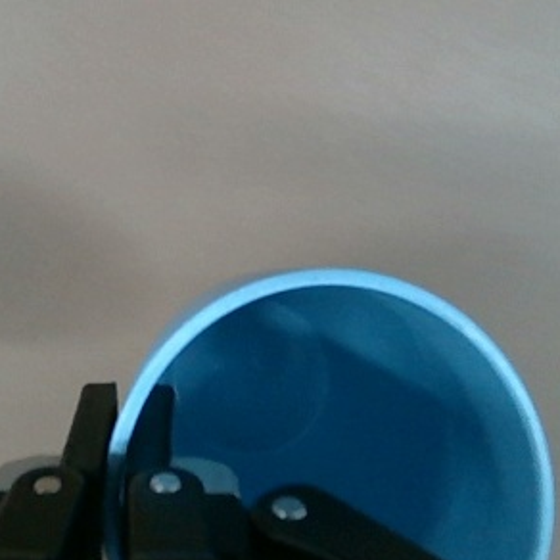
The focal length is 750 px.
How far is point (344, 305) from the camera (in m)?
0.197
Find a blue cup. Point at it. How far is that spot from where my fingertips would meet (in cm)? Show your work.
Where the fingertips would meet: pixel (124, 458), depth ~ 16.4 cm
Blue cup: pixel (342, 380), depth ~ 20.3 cm
Ahead = object depth - fingertip depth = 20.3 - 16.4 = 3.9 cm
Right of the fingertips ~ 5.7 cm
Down from the fingertips ~ -0.6 cm
Straight-line distance = sqrt(ahead**2 + right**2 + down**2) = sqrt(3.9**2 + 5.7**2 + (-0.6)**2) = 6.9 cm
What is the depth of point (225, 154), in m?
0.325
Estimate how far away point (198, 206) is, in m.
0.327
